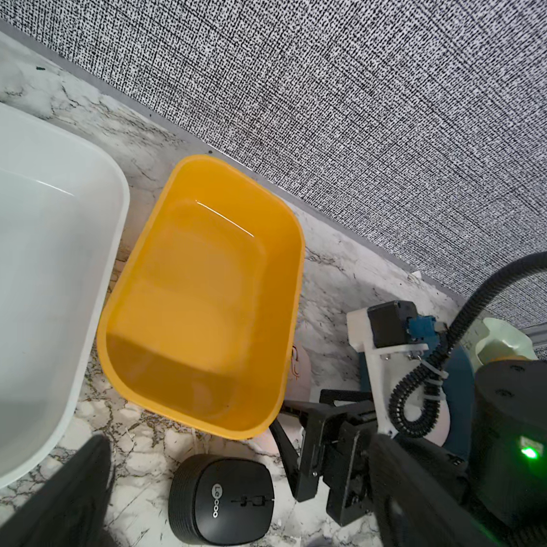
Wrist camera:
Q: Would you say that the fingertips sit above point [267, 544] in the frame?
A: yes
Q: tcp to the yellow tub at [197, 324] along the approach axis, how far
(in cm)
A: 20.4 cm
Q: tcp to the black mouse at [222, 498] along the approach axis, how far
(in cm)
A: 8.5 cm
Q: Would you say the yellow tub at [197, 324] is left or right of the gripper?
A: left
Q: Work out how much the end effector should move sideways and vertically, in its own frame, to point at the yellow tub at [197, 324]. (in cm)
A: left 3.7 cm; down 10.8 cm
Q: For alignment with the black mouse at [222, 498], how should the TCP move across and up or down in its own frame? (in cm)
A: left 0.9 cm; down 17.5 cm
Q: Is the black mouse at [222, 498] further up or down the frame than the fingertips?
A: down
